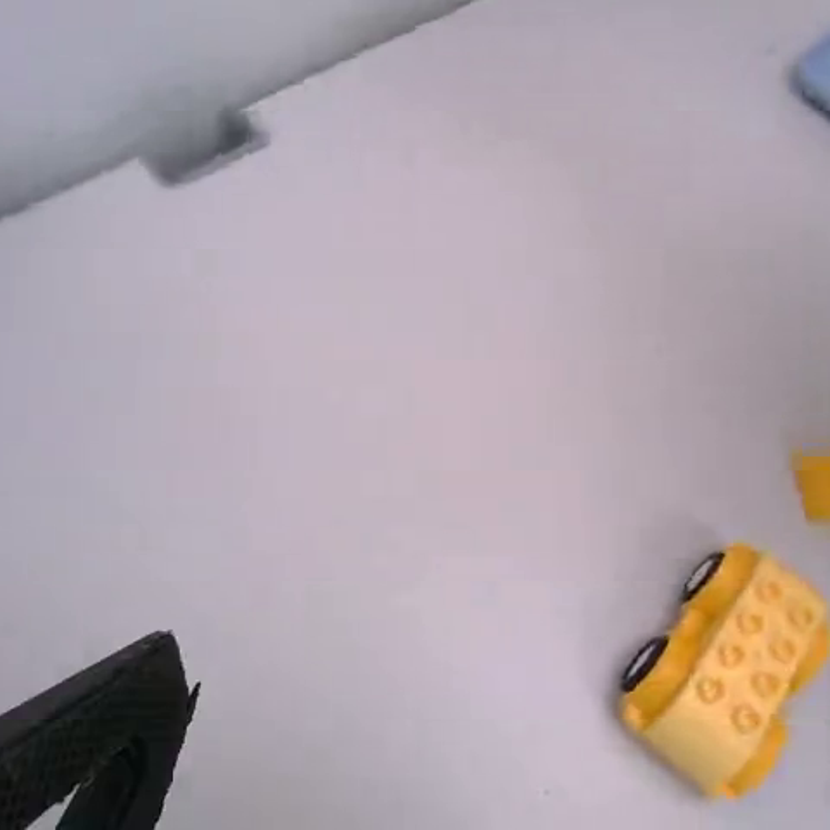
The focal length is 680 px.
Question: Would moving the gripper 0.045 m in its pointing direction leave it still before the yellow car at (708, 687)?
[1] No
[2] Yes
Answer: [2] Yes

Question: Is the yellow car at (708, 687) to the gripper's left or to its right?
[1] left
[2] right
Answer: [2] right

